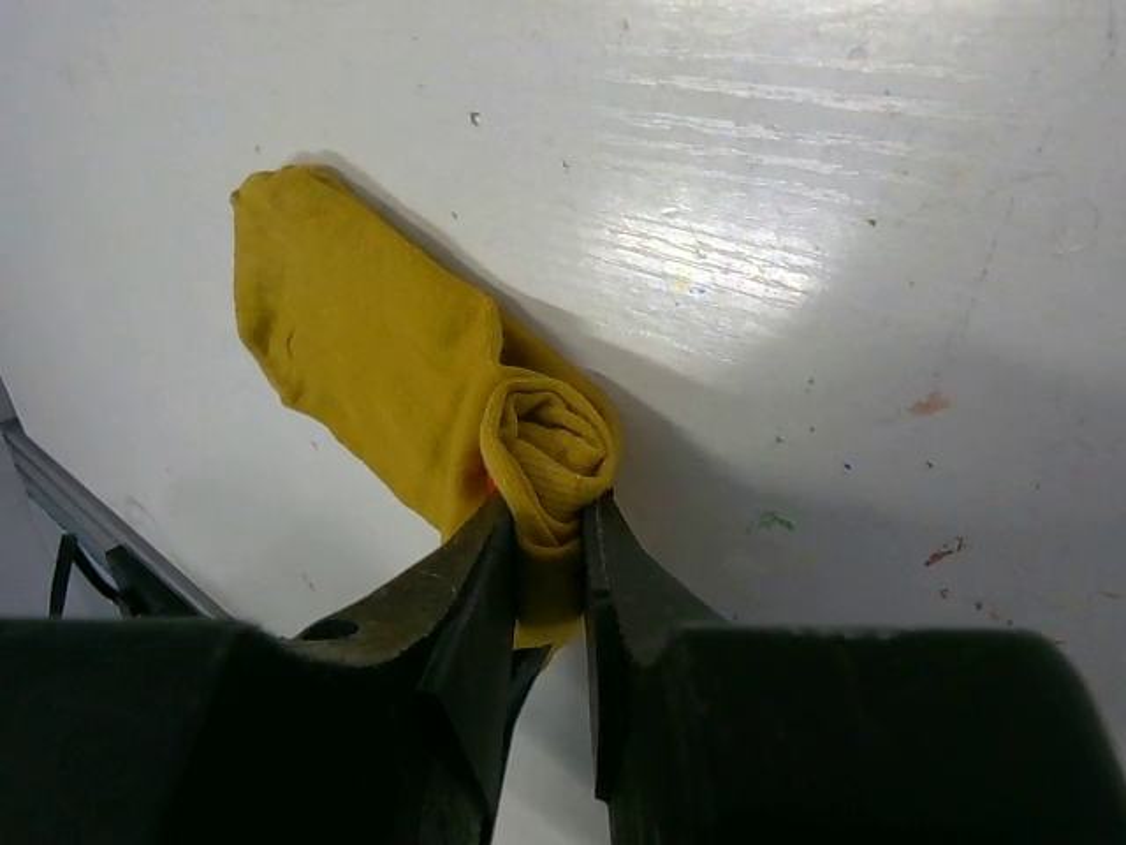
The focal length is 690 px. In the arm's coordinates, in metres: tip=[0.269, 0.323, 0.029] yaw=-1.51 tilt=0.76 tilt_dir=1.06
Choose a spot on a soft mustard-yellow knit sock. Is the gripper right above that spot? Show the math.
Soft mustard-yellow knit sock: pixel (370, 338)
Where the gripper would land: (602, 469)
Offset right in the image ≈ -0.070 m
Offset up in the image ≈ 0.018 m
Image right, in the arm's axes = (cos(yaw), sin(yaw)) = (cos(-1.51), sin(-1.51)) = (0.061, -0.998)
Image up, in the arm's axes = (-sin(yaw), cos(yaw)) = (0.998, 0.061)
Move = offset right * image right + offset up * image up = -0.070 * (0.061, -0.998) + 0.018 * (0.998, 0.061) = (0.014, 0.071) m
Target = tip + move = (0.269, 0.323) + (0.014, 0.071) = (0.283, 0.394) m
Length of the move = sqrt(0.014^2 + 0.071^2) = 0.072 m
Lined up (within 0.02 m)? 0.072 >= 0.02, so no
